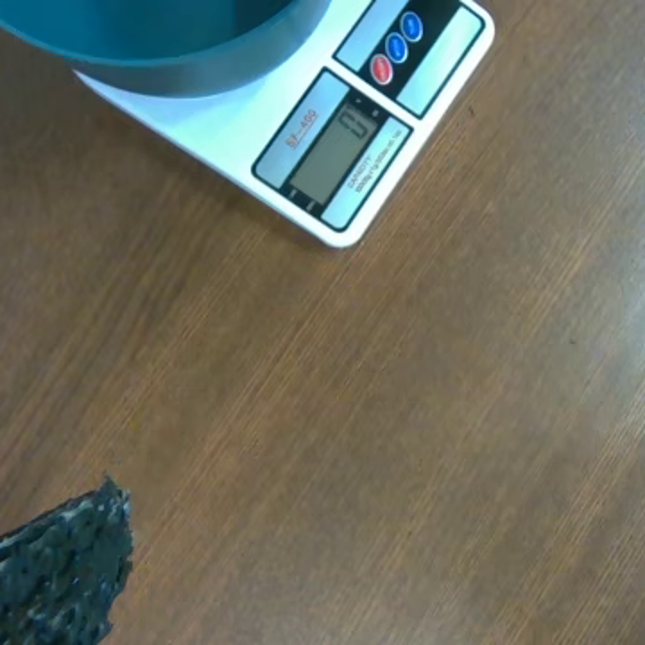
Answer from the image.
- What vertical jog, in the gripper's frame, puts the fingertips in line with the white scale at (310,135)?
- You'd move 1.1 inches up.
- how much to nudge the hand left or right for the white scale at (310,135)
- Something like 2.0 inches to the left.
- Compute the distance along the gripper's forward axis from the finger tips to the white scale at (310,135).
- Roughly 9.3 inches.
